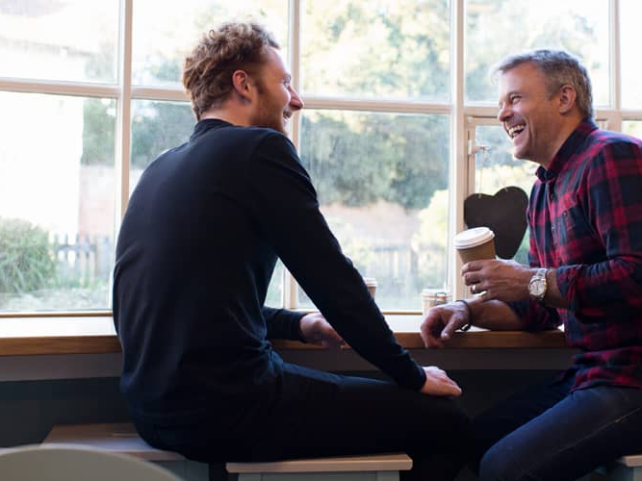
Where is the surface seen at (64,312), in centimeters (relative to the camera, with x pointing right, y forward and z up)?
(-87, 288, -24)

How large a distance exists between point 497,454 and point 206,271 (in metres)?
0.78

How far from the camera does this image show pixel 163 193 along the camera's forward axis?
5.57ft

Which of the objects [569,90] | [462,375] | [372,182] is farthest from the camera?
[372,182]

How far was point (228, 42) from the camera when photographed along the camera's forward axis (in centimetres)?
186

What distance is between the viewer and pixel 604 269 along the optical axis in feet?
5.81

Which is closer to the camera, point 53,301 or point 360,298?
point 360,298

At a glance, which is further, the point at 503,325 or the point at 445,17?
the point at 445,17

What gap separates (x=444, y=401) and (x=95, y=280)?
1.51 m

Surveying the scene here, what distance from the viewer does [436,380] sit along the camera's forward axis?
1.88 m

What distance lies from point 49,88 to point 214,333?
1.61m

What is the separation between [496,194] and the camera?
10.00 ft

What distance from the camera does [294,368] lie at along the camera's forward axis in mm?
1836

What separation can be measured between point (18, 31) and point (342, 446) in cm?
192

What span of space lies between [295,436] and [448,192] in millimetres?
1635

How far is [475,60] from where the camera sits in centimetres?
315

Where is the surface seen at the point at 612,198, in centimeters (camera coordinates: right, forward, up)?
(63, 180, 9)

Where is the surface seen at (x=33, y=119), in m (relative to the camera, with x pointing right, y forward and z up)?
(-0.98, 2.89, 0.41)

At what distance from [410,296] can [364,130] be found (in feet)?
2.11

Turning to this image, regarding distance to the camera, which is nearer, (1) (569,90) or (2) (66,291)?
(1) (569,90)

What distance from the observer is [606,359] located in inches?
75.6

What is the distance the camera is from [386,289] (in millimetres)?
3115

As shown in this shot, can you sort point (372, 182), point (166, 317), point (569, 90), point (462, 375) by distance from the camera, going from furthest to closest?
point (372, 182) → point (462, 375) → point (569, 90) → point (166, 317)
